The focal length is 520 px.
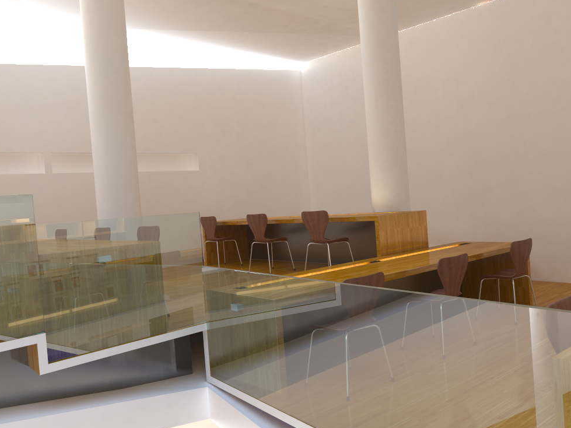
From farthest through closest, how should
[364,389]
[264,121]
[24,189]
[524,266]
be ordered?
[264,121]
[24,189]
[524,266]
[364,389]

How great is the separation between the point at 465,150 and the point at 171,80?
425cm

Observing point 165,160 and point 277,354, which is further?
point 165,160

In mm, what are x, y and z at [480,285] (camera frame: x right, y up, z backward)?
(1744, -638, -4629)

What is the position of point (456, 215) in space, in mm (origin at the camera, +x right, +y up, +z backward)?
(2328, -20, -7043)

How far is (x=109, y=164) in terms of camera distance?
16.5 ft

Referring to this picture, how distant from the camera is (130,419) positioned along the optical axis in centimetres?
315

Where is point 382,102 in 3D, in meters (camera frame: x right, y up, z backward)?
(1.07, 1.24, -5.74)

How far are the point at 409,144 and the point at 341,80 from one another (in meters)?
1.74

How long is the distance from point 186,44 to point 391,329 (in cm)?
648

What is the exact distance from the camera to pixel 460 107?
6893 millimetres

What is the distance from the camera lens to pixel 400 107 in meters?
5.80

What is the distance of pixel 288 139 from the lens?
8.98m

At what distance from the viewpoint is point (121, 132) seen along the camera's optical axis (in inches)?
200

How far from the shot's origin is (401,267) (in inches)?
157

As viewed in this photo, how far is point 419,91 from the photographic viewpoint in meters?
7.37

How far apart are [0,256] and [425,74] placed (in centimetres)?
612

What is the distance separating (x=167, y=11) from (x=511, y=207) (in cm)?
488

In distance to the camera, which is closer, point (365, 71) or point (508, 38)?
point (365, 71)

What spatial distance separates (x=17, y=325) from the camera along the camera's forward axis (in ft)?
9.03

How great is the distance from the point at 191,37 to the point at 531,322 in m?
6.63

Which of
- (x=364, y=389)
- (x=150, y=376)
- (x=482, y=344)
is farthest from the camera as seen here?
(x=150, y=376)
